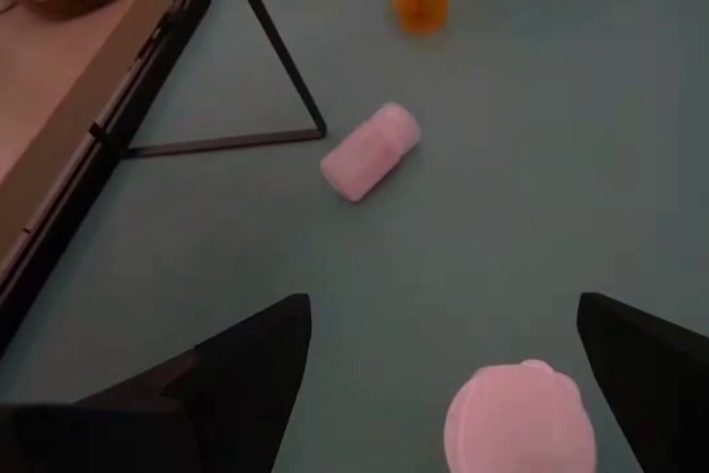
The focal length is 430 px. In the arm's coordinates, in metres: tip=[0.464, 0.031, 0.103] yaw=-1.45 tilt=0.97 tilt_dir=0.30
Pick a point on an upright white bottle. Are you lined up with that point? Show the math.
Upright white bottle: at (521, 419)
Spot straight below the gripper: (491, 408)
Gap right in the picture ~ 0.014 m
Gap up in the picture ~ -0.022 m
Picture right, in the arm's axes = (cos(yaw), sin(yaw)) = (cos(-1.45), sin(-1.45)) = (0.121, -0.993)
Picture up, in the arm's axes = (-sin(yaw), cos(yaw)) = (0.993, 0.121)
Move = gap right * picture right + gap up * picture up = 0.014 * (0.121, -0.993) + (-0.022) * (0.993, 0.121) = (-0.020, -0.017) m
Goal = tip + move = (0.464, 0.031) + (-0.020, -0.017) = (0.444, 0.014) m
Distance to move = sqrt((-0.020)**2 + (-0.017)**2) = 0.026 m
Lined up (within 0.02 m)? 0.026 >= 0.02, so no
